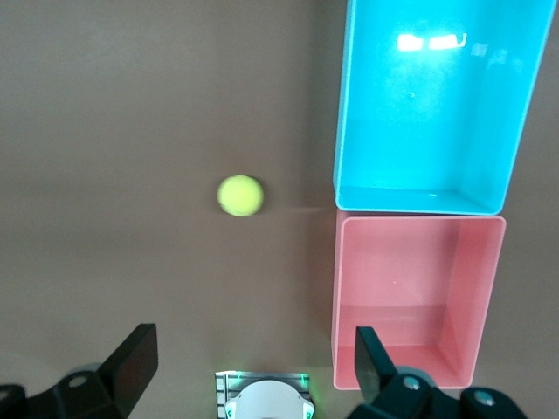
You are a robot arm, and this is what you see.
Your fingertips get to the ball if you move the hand 5.2 cm left, 4.5 cm up and 38.5 cm forward.
